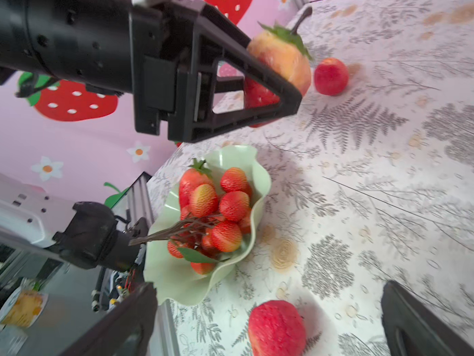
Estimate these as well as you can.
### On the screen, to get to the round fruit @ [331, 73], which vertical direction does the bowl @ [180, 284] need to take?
up

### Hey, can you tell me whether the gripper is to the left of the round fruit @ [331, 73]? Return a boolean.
True

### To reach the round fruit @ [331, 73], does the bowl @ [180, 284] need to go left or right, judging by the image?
right

